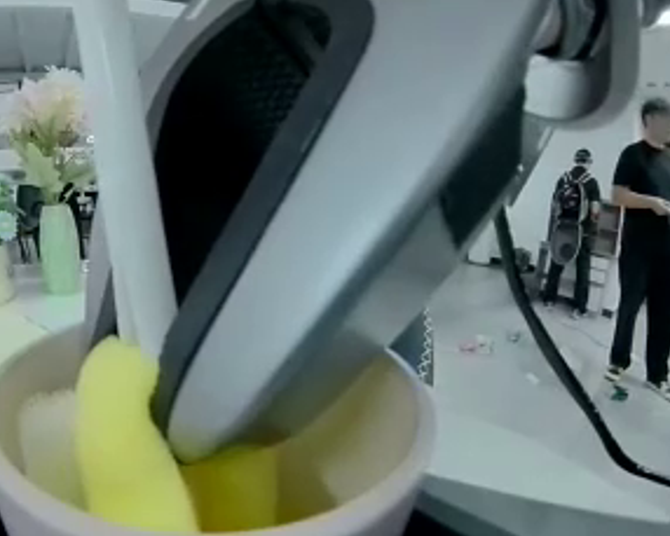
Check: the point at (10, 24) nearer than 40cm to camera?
nope

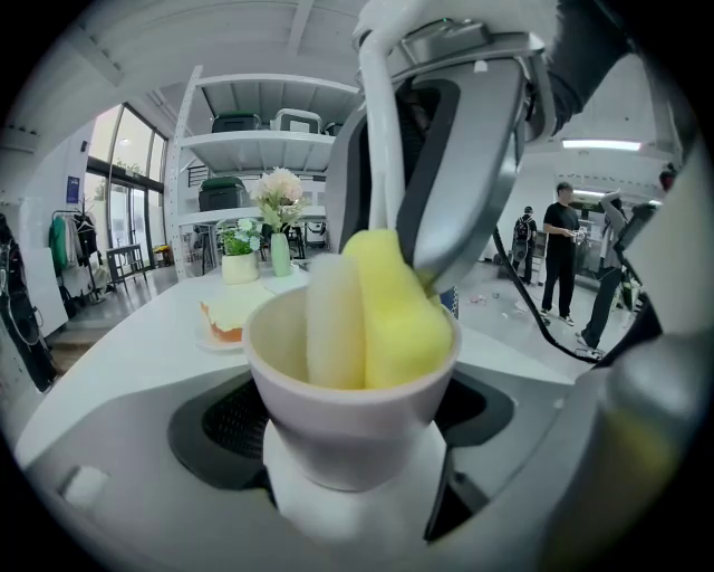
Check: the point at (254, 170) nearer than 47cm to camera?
nope

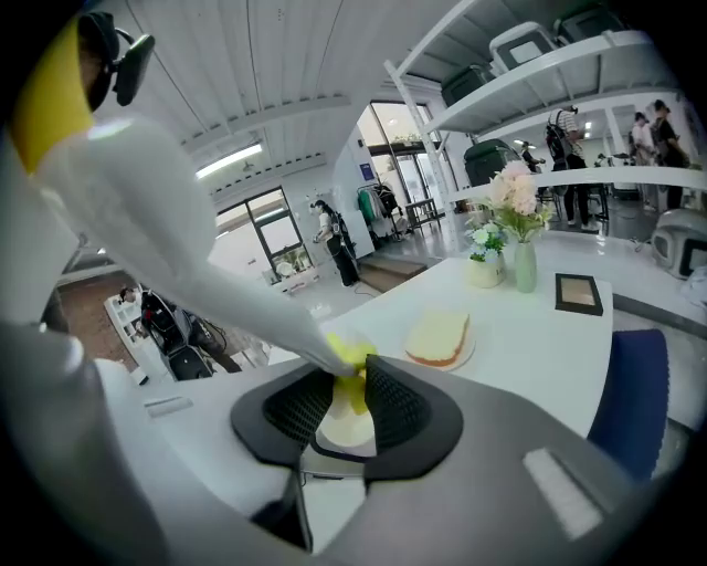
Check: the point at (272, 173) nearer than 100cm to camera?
nope

